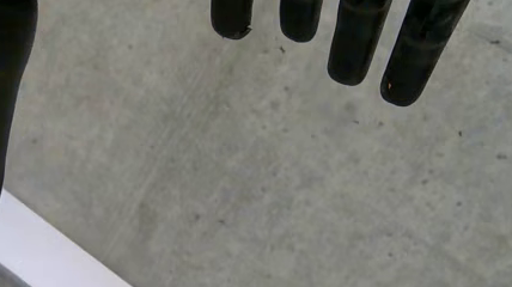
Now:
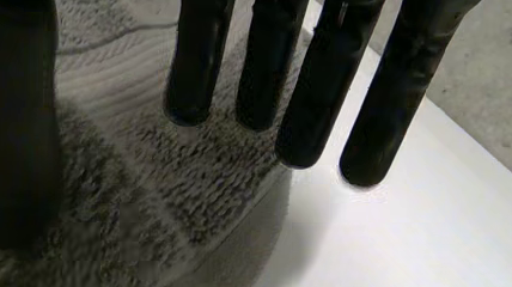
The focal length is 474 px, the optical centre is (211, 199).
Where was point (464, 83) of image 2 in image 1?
out of view
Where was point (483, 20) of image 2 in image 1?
out of view
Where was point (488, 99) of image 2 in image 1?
out of view
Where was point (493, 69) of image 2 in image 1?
out of view
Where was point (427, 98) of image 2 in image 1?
out of view
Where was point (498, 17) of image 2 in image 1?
out of view
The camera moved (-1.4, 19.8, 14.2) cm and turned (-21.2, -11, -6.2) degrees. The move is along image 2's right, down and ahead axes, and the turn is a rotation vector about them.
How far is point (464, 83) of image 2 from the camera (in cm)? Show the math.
Match in image 1: out of view, so can't triangulate
Depth: about 55.4 cm
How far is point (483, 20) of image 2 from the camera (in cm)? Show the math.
Match in image 1: out of view, so can't triangulate
Depth: about 52.5 cm
